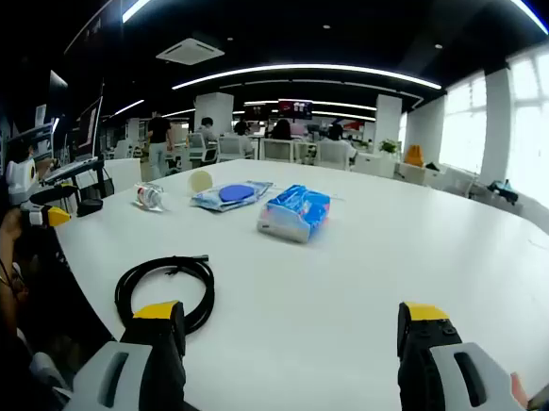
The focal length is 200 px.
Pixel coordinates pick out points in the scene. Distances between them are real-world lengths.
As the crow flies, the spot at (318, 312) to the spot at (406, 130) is 18.9 feet.
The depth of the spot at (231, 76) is 14.2 feet.
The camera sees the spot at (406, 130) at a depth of 13.9 feet.
